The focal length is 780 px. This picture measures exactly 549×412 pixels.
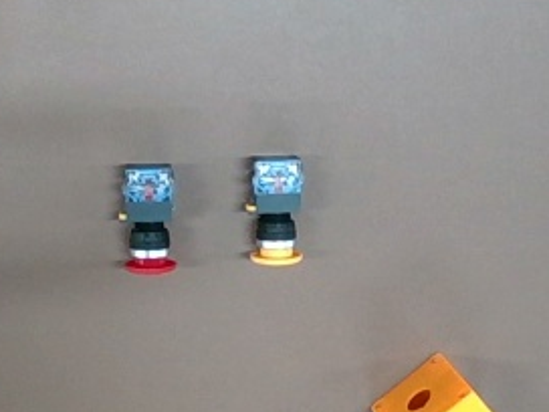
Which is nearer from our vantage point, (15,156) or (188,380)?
(15,156)

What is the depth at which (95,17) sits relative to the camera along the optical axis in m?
0.537

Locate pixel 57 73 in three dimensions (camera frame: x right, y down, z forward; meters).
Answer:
(-0.152, -0.092, 0.542)

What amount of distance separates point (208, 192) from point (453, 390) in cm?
23.0

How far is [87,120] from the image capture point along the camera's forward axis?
55.1 centimetres

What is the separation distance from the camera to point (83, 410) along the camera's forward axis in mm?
597

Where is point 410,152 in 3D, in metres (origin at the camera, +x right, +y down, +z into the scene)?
(0.100, -0.039, 0.586)

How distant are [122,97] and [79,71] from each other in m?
0.034

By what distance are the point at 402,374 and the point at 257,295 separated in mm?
136

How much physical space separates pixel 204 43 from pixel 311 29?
7.6 centimetres

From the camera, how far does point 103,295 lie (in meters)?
0.580

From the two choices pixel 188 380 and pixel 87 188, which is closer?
pixel 87 188

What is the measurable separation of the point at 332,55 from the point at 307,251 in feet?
0.477

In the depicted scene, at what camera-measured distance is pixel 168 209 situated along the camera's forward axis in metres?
0.548

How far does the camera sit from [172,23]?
1.787ft

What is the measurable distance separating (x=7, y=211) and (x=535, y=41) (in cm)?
40.3

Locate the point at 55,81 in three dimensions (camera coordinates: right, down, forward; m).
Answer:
(-0.154, -0.087, 0.543)

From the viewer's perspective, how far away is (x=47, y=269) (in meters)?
0.570

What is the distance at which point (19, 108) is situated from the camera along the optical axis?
54.3 cm

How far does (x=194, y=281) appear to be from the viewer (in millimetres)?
587

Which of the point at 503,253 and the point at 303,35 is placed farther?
the point at 503,253
